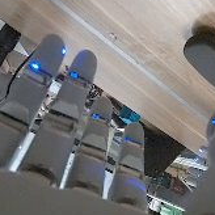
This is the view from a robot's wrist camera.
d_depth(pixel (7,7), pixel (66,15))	9.7 centimeters
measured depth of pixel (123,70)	65.2 centimeters
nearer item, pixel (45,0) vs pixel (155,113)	Pixel (45,0)
